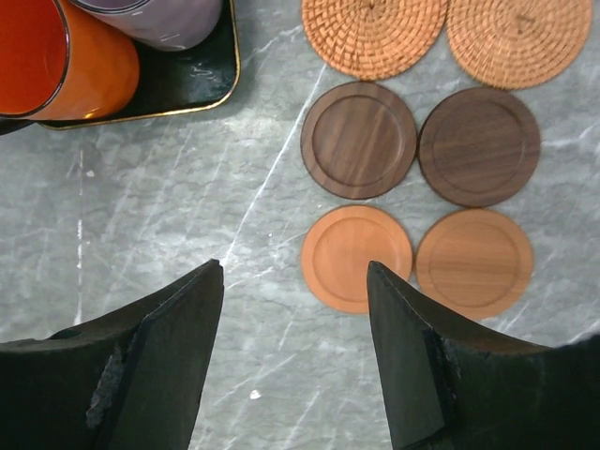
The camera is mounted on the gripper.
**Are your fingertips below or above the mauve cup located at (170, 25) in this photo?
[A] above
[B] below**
[B] below

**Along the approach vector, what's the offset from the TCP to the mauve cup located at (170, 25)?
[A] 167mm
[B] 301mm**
[A] 167mm

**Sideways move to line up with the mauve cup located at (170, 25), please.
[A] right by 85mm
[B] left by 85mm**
[B] left by 85mm

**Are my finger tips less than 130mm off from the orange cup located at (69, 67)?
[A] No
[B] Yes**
[A] No

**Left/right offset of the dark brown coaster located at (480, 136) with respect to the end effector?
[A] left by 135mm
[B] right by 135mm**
[B] right by 135mm

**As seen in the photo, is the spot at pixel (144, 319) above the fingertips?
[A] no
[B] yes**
[A] no

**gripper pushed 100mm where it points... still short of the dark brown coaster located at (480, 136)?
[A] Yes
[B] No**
[A] Yes

